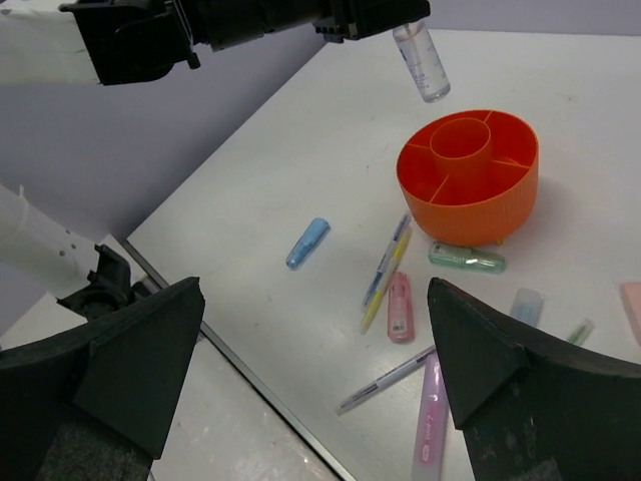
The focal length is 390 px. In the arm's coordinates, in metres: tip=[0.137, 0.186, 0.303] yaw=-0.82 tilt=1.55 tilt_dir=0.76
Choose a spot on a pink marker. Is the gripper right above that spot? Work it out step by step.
Pink marker: at (399, 301)
Where the gripper would land: (452, 442)
Error right in the image: about -0.030 m
Error up in the image: about 0.147 m
Image right, in the arm's axes = (cos(yaw), sin(yaw)) = (cos(-0.82), sin(-0.82)) = (0.682, -0.731)
Image up, in the arm's axes = (-sin(yaw), cos(yaw)) = (0.731, 0.682)
Move = error right * image right + error up * image up = -0.030 * (0.682, -0.731) + 0.147 * (0.731, 0.682) = (0.087, 0.122) m
New position = tip + move = (0.137, 0.186) + (0.087, 0.122) = (0.224, 0.308) m
Distance to move = sqrt(0.087^2 + 0.122^2) = 0.150 m
Lined up (within 0.02 m)? 0.150 >= 0.02, so no
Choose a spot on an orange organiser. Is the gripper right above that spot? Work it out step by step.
Orange organiser: at (468, 167)
Where the gripper would land: (452, 442)
Error right in the image: about 0.078 m
Error up in the image: about 0.229 m
Image right, in the arm's axes = (cos(yaw), sin(yaw)) = (cos(-0.82), sin(-0.82)) = (0.682, -0.731)
Image up, in the arm's axes = (-sin(yaw), cos(yaw)) = (0.731, 0.682)
Move = error right * image right + error up * image up = 0.078 * (0.682, -0.731) + 0.229 * (0.731, 0.682) = (0.221, 0.099) m
New position = tip + move = (0.137, 0.186) + (0.221, 0.099) = (0.358, 0.285) m
Distance to move = sqrt(0.221^2 + 0.099^2) = 0.242 m
Lined up (within 0.02 m)? 0.242 >= 0.02, so no
